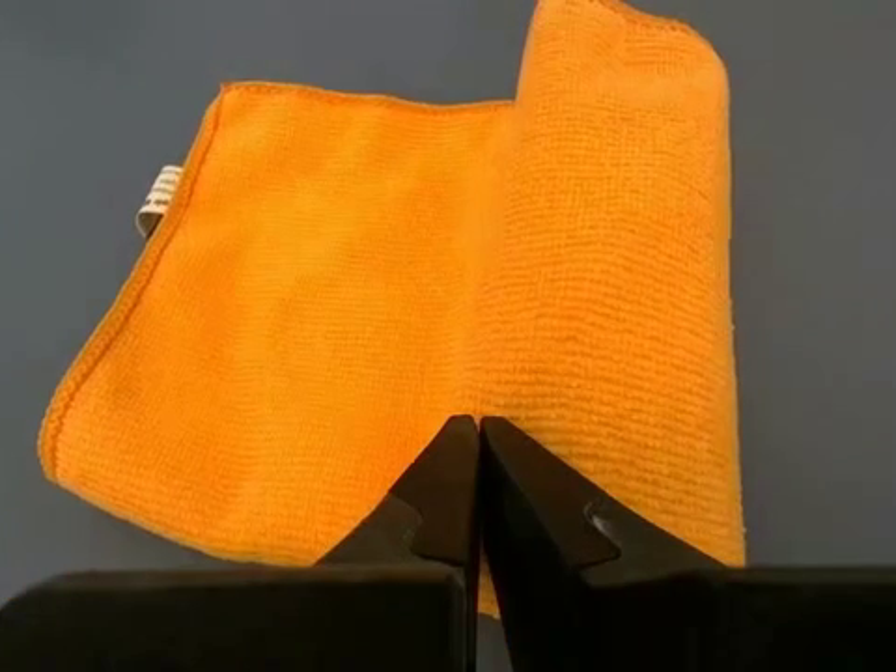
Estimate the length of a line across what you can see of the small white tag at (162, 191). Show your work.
True span ~ 2.4 cm
Endpoints: (140, 233), (175, 167)
Span in the image = sqrt((175 - 140)**2 + (233 - 167)**2) = 75 px
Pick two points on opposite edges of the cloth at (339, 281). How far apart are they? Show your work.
True span ~ 16.0 cm
Endpoints: (127, 281), (727, 281)
Span in the image = 727 - 127 = 600 px
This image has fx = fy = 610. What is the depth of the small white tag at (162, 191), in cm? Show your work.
Depth = focal length * true span / span in the image = 610 * 2.4 / 75 = 19.5 cm
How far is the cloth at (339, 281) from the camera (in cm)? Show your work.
Depth = focal length * true span / span in the image = 610 * 16.0 / 600 = 16.3 cm
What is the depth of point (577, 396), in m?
0.122
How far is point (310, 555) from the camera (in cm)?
13.3
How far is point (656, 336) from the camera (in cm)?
12.7
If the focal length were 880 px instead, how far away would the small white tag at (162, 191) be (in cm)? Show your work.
Depth = focal length * true span / span in the image = 880 * 2.4 / 75 = 28.2 cm
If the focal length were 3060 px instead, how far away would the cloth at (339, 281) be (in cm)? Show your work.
Depth = focal length * true span / span in the image = 3060 * 16.0 / 600 = 81.6 cm
